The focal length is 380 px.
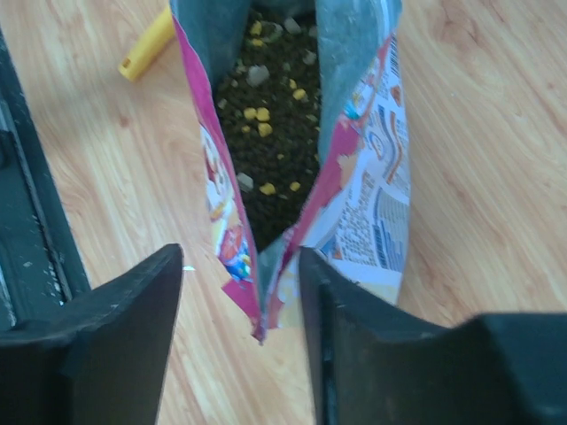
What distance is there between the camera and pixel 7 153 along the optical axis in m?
0.479

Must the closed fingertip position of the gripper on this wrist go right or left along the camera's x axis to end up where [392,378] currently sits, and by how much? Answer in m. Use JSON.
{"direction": "right", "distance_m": 0.034}

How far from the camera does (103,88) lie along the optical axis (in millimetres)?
498

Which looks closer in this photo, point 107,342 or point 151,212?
point 107,342

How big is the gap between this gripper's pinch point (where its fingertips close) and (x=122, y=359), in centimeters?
6.6

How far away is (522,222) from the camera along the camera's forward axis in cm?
44.8

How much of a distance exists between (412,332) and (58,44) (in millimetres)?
623

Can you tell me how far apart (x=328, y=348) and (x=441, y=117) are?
44.1cm

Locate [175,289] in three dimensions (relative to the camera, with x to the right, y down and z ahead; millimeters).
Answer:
(-42, 30, 147)

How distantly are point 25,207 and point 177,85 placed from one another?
255 millimetres

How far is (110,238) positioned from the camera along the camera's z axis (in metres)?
0.455

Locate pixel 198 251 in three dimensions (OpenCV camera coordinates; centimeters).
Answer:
(-10.2, 4.7, 44.9)

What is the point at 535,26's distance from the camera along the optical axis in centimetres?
49.8

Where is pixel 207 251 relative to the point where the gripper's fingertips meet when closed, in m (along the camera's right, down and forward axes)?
(-0.073, 0.030, 0.301)

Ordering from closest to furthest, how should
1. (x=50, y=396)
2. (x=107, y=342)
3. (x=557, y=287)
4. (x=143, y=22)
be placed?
(x=50, y=396), (x=107, y=342), (x=557, y=287), (x=143, y=22)

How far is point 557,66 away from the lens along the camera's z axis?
485 millimetres

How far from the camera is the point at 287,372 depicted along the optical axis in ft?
1.377

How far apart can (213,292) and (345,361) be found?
1.223 feet

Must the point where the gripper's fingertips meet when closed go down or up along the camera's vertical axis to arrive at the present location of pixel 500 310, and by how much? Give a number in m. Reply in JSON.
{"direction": "down", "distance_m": 0.089}

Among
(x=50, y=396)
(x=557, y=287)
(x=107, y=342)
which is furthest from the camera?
(x=557, y=287)

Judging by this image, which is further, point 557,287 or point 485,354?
point 557,287

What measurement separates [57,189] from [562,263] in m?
0.609

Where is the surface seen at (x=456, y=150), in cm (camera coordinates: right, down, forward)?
(20.5, -7.3, 46.7)

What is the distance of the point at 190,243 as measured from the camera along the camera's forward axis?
0.452 m

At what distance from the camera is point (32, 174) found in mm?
483

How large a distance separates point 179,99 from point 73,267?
25.4cm

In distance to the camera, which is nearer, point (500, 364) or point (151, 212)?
point (500, 364)
